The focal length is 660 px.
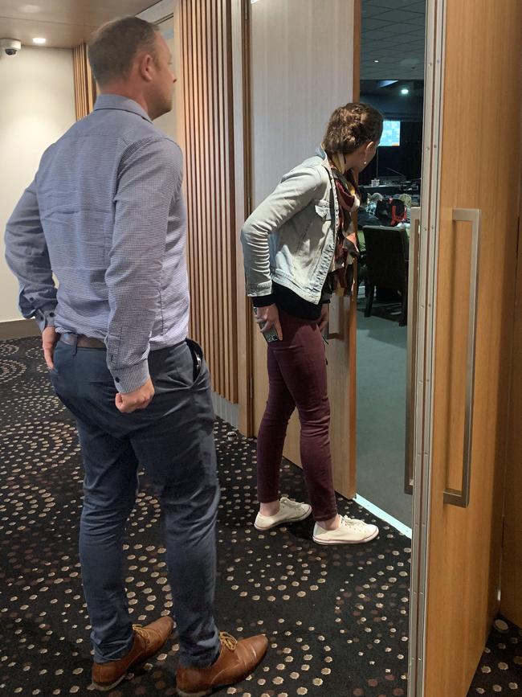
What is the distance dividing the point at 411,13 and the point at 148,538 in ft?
24.7

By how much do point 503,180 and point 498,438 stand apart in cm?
71

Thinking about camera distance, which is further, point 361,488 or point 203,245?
point 203,245

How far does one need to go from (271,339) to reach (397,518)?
3.24ft

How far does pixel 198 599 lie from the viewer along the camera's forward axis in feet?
5.63

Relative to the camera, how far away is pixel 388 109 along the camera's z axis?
597 inches

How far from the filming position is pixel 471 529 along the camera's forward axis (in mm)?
1641

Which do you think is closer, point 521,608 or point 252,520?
point 521,608

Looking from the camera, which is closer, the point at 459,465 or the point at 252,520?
the point at 459,465

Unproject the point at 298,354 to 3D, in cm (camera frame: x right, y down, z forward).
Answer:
(13, 2, 233)

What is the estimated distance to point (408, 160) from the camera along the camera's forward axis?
14.9 metres

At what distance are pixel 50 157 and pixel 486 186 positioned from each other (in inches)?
39.4

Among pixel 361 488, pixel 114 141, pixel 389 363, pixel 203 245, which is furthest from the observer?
pixel 389 363

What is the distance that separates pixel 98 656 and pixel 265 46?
2595 mm

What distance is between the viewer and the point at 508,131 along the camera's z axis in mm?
1556

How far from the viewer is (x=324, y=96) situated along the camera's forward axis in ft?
8.76

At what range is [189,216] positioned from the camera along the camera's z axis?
13.4 feet

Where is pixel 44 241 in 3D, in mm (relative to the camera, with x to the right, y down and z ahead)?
(-581, -287, 1773)

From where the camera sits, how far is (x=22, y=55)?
234 inches

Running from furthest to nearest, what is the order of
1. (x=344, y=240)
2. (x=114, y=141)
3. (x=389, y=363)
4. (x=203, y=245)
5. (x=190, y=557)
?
(x=389, y=363)
(x=203, y=245)
(x=344, y=240)
(x=190, y=557)
(x=114, y=141)

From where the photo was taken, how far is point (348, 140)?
7.57ft

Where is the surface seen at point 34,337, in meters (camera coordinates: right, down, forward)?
(-2.19, -0.11, 6.37)

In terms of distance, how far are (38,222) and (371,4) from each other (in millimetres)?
7175
